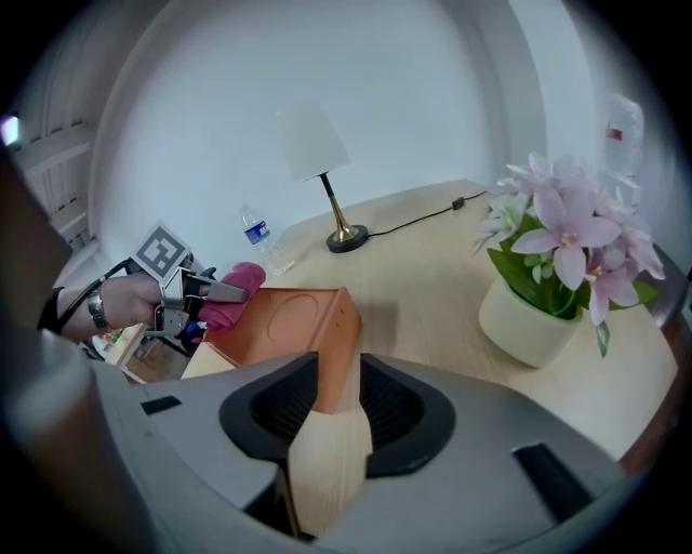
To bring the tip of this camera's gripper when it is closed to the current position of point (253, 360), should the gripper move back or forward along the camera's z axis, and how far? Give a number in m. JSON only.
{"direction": "forward", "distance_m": 0.070}

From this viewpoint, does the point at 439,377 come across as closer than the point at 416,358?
Yes

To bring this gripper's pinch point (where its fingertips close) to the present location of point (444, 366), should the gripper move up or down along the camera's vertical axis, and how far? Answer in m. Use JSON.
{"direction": "down", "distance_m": 0.058}

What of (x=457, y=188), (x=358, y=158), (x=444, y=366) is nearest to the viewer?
(x=444, y=366)

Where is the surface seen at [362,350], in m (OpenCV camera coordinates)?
(0.027, 0.108, 0.219)

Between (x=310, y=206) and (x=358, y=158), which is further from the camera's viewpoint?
(x=310, y=206)

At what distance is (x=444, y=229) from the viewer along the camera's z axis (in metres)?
0.37

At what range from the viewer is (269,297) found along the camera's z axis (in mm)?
268

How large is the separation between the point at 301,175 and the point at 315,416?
447 millimetres

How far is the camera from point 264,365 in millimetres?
79

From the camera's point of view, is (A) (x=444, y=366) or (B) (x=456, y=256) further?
(B) (x=456, y=256)

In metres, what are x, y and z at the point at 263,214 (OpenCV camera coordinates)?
(-0.480, -0.354, 0.882)

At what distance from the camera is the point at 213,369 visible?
263 mm

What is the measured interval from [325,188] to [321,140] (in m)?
0.12

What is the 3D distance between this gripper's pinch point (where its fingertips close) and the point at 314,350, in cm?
6.1

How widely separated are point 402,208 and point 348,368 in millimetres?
560

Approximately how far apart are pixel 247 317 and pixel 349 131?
0.83 m

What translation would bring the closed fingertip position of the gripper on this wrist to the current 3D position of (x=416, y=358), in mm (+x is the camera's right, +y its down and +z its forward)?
(99, 54, 77)

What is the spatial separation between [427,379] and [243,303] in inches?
11.57

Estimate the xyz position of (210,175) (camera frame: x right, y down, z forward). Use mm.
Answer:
(-818, -604, 740)

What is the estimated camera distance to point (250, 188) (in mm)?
792

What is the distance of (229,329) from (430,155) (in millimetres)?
967

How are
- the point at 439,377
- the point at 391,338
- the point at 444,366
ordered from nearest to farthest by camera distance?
the point at 439,377
the point at 444,366
the point at 391,338

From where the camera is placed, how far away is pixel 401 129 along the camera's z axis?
56.8 centimetres

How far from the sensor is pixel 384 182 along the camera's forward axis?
2.382 feet

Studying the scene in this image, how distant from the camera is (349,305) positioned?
21.6cm

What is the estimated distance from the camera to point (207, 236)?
100.3 cm
